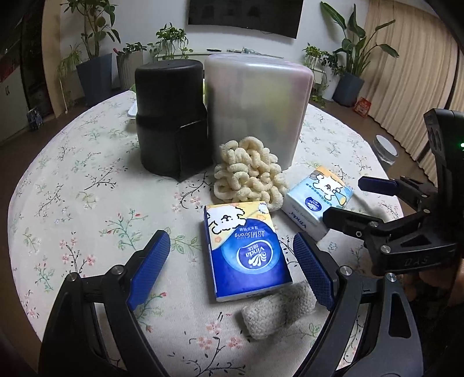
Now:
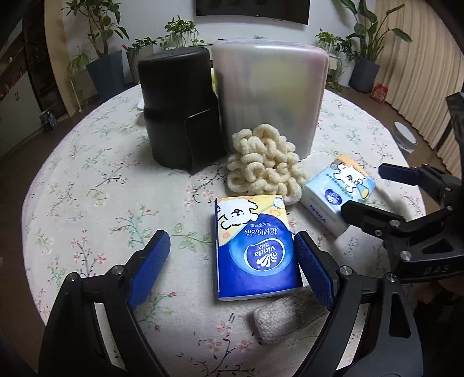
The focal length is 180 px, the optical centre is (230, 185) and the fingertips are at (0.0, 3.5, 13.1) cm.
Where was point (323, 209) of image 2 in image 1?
[304, 215]
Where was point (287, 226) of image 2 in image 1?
[273, 229]
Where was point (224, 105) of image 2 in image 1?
[212, 117]
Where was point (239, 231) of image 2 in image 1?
[229, 235]
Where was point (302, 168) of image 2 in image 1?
[283, 178]
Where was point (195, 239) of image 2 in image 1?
[183, 243]
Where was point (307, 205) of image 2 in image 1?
[288, 212]
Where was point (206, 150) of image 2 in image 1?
[194, 159]
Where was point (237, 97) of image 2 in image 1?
[226, 110]
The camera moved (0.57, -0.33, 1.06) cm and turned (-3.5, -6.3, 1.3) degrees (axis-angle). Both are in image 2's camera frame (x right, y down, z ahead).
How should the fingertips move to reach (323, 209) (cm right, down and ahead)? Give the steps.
Match in image 1: (304, 215)
Lens distortion: too large to triangulate
Depth by eye ≈ 13.2 cm
Right of the camera ≈ 7.6 cm
Down from the camera ≈ 2.0 cm
Offset = (right, down, depth) − fingertips = (7.6, 2.0, 13.2) − (0.0, 3.5, 13.1) = (7.6, -1.5, 0.1) cm
If I closed now, would that point be between the fingertips? no
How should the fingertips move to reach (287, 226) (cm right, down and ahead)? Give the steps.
Match in image 1: (273, 229)
Lens distortion: small
Corrected for the turn = (273, 229) rotated by (3.5, 6.3, -1.3) degrees = (295, 218)
Disparity in x = 295 − 287 = 8 px, too small to triangulate
Depth by eye ≈ 11.6 cm
Right of the camera ≈ 3.9 cm
Down from the camera ≈ 2.8 cm
Offset = (right, down, depth) − fingertips = (3.9, 2.8, 11.6) − (0.0, 3.5, 13.1) = (3.9, -0.7, -1.5) cm
If I closed now, would that point be between the fingertips? maybe
